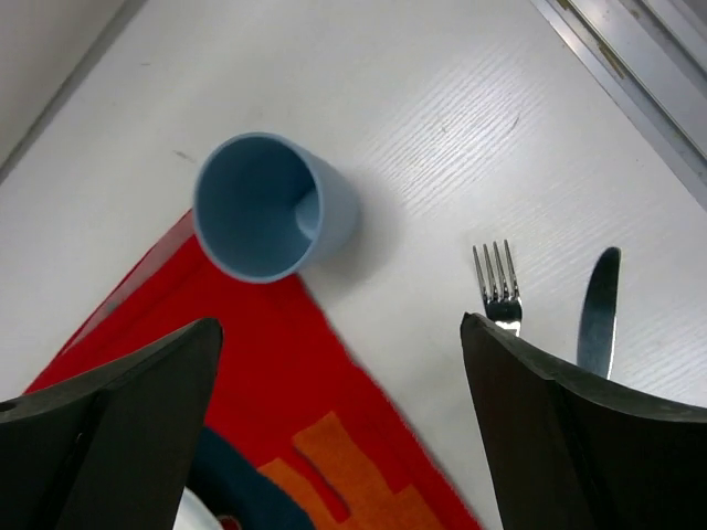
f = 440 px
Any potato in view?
no
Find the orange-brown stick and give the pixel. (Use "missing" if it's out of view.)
missing
Do you have the cup in sight?
yes
Distance, the spot at 679,46 to the spot at 112,329 (meters)? Leave out the unit.
0.468
